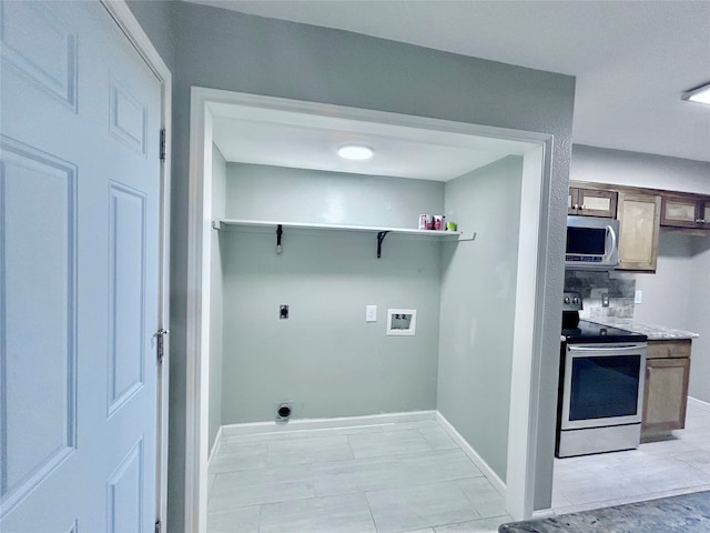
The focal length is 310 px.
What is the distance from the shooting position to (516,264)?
2.02 m

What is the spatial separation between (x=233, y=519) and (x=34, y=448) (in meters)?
1.57

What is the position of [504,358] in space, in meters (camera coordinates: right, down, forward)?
(1.02, 0.62, 2.10)

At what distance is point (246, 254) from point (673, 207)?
3.95 m

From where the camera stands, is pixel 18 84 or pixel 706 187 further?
pixel 706 187

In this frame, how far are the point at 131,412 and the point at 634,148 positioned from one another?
4067 mm

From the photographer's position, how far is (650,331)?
2.77 meters

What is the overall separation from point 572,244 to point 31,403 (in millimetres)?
3161

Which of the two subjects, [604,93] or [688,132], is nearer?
[604,93]

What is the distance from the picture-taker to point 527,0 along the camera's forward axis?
46.4 inches

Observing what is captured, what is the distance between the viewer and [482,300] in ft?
7.78

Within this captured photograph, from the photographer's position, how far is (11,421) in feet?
1.87

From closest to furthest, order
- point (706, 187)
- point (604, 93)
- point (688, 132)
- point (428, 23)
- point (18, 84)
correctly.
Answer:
point (18, 84)
point (428, 23)
point (604, 93)
point (688, 132)
point (706, 187)

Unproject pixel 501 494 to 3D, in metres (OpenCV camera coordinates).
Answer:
(0.96, 1.49, 2.02)

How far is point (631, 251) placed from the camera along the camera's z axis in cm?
279

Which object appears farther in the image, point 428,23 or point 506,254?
point 506,254

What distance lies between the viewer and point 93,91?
0.79m

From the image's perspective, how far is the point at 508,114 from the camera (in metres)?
1.62

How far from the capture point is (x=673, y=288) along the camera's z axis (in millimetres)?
3418

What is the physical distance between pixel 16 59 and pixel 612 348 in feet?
11.1

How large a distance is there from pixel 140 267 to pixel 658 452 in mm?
3883

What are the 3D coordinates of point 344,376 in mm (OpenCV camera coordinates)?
(-96, 1007, 2814)

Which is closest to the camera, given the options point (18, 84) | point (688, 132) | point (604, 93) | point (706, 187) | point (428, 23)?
point (18, 84)
